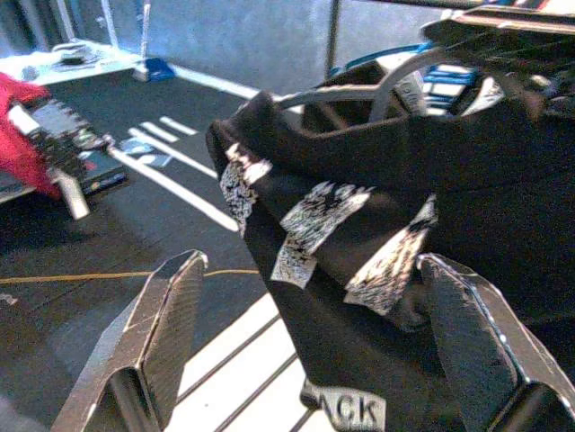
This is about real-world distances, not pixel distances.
Query: What distance separates pixel [69, 165] from pixel [75, 318]?
Result: 42.0cm
Query: How distant is pixel [155, 405] from pixel [159, 353]?
Result: 1.0cm
Query: Estimate how far from the lens pixel [393, 73] is.
Result: 19.3cm
